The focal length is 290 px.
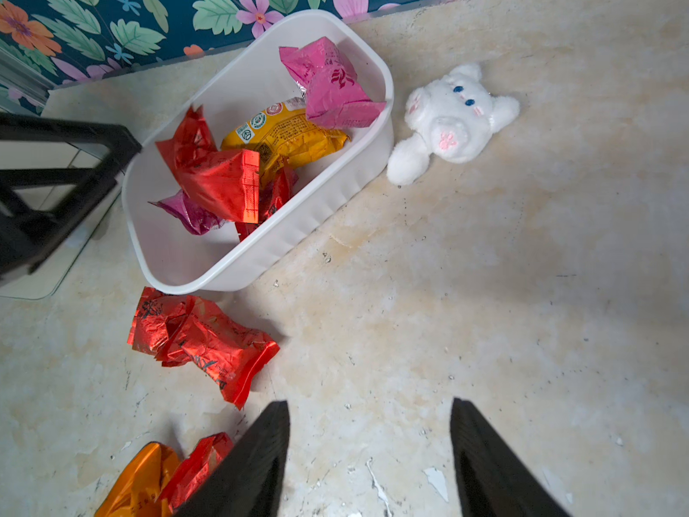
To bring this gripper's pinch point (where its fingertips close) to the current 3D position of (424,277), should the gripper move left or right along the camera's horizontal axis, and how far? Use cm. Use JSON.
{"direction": "right", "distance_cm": 6.1}

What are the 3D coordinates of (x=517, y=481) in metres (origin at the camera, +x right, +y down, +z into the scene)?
(0.037, 0.044, 0.060)

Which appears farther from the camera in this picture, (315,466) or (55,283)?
(55,283)

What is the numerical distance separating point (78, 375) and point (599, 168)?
526mm

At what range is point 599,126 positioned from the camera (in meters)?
0.219

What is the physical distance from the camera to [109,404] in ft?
0.993

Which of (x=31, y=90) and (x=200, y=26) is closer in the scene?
(x=200, y=26)

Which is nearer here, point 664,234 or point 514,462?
point 514,462

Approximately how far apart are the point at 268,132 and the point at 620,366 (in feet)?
0.984

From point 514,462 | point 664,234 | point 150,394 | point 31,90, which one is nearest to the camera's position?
point 514,462

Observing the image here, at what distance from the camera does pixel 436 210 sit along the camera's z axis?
243 millimetres

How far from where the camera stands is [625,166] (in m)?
0.206

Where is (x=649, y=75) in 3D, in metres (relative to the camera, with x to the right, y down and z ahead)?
(0.242, -0.136, 0.216)

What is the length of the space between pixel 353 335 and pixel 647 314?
20.2 cm

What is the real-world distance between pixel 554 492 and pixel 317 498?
0.160 meters

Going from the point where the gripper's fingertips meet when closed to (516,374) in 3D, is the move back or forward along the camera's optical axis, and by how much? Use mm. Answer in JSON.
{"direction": "forward", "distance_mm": 102}

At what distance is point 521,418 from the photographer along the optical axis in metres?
0.191

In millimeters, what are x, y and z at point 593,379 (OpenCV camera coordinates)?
(163, 74, 183)

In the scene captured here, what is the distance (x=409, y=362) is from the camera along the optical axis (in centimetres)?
22.2

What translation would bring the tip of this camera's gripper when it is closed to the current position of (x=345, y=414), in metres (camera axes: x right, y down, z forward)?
(-0.004, 0.064, 0.132)

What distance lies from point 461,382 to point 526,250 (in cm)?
10.4

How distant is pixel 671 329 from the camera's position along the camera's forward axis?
0.578ft

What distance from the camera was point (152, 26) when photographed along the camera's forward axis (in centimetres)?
41.3

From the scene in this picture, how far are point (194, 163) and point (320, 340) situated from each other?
0.163m

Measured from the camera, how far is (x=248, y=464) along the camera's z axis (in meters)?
0.080

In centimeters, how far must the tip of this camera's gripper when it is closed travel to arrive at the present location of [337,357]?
14.7

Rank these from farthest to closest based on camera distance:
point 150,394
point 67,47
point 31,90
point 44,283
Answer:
point 31,90 > point 67,47 > point 44,283 > point 150,394
